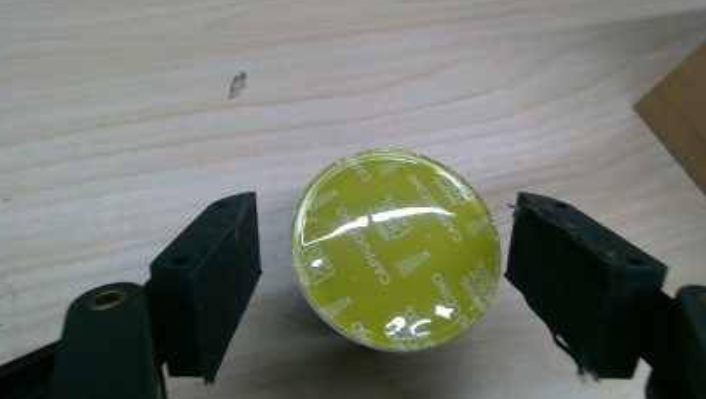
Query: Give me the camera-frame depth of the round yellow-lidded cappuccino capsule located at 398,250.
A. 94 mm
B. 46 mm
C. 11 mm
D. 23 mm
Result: A.
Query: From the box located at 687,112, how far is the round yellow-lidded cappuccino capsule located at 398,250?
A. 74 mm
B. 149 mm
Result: B.
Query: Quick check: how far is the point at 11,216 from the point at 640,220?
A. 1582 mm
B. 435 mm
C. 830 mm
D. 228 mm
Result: D.
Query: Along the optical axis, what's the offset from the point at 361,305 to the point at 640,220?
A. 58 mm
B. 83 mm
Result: A.
